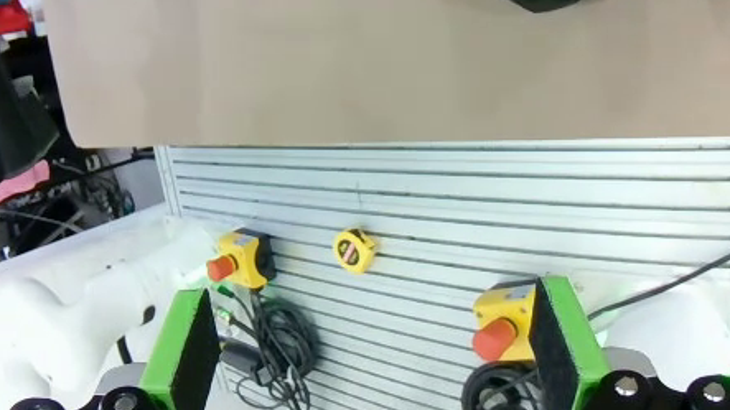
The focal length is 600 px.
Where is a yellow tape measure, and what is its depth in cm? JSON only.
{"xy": [355, 249], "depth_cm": 80.7}
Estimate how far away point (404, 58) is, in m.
0.528
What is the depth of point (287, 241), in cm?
92.7
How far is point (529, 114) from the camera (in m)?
0.465
